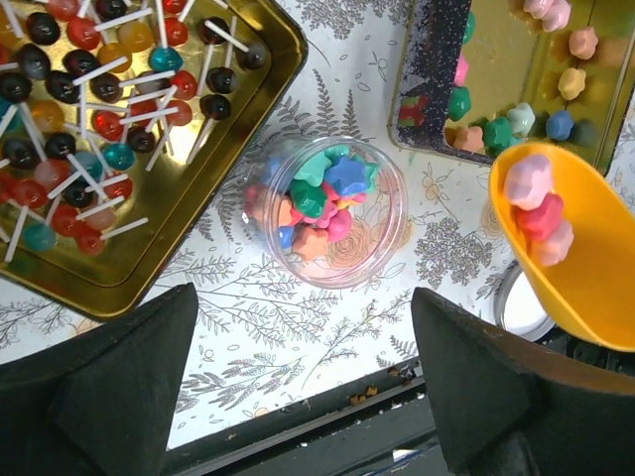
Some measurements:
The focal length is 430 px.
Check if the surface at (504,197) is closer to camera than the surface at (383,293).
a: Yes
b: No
a
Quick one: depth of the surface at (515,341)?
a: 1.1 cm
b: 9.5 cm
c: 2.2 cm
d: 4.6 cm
b
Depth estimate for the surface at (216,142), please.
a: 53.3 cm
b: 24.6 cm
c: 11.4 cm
b
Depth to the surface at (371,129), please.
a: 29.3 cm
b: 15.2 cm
a
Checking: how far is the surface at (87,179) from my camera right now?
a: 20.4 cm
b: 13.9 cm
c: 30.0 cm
a
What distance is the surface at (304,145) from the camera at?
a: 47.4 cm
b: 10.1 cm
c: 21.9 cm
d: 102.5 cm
c
